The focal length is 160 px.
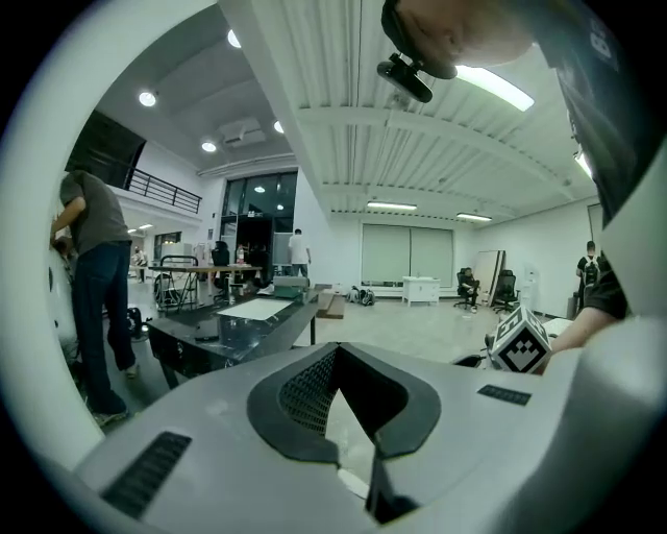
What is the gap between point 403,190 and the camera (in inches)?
129.57

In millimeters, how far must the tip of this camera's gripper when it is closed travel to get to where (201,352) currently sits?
473

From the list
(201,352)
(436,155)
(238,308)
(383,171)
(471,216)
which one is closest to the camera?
(201,352)

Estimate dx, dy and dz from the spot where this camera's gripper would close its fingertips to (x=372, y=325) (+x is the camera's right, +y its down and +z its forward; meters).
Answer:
(0.655, 1.073, 2.707)

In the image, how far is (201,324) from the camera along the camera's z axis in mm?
464

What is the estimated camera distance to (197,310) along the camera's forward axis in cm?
61.1

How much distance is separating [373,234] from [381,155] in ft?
9.951

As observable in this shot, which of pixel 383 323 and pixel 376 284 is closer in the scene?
pixel 383 323

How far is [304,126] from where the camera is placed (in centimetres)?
155.7

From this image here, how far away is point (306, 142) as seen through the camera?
5.854ft

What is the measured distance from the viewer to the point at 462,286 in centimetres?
378.9

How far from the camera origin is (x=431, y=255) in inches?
196.73

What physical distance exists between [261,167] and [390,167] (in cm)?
492.8

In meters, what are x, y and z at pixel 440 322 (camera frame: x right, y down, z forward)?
(2.140, 1.179, 2.830)

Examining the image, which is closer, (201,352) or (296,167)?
(201,352)

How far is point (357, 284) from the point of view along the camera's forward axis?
514.6cm

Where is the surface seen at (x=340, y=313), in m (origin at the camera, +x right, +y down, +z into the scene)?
(0.063, 1.006, 3.264)

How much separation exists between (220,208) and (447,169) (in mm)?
7397

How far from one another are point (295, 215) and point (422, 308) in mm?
5034

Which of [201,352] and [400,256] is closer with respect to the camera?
[201,352]

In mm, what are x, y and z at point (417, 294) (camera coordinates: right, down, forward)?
(2317, 824, 4233)

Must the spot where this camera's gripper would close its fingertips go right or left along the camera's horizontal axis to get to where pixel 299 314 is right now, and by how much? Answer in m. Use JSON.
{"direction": "left", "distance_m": 0.214}

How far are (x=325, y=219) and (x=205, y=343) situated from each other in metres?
5.177

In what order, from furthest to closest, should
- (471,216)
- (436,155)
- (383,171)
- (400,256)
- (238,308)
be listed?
(400,256)
(471,216)
(383,171)
(436,155)
(238,308)

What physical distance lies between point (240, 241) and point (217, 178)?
2970mm

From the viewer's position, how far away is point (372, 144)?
2.003m

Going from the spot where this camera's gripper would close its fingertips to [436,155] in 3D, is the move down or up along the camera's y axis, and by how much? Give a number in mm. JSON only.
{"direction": "up", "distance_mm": 1863}
